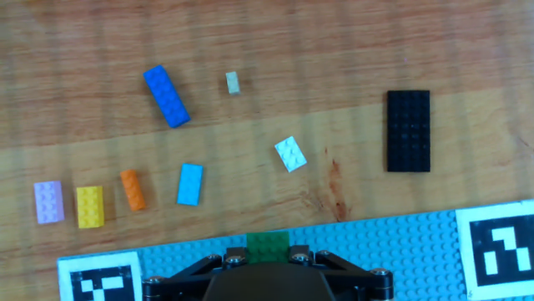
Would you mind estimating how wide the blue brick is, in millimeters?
Approximately 16 mm

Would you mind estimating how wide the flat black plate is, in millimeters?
Approximately 31 mm

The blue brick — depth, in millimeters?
Approximately 286 mm

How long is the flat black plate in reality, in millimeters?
Approximately 61 mm

